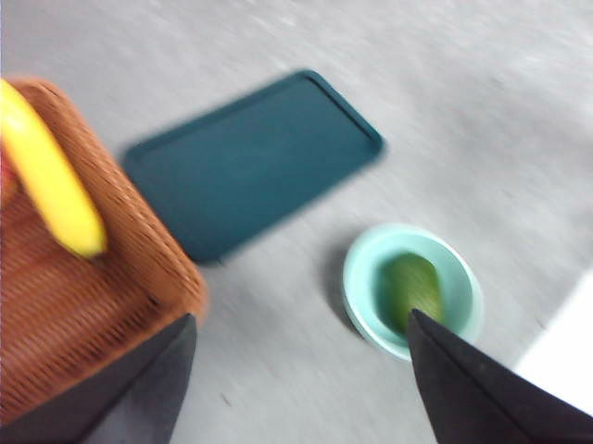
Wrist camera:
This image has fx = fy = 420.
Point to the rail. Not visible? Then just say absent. absent
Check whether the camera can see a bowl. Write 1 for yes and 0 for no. 1
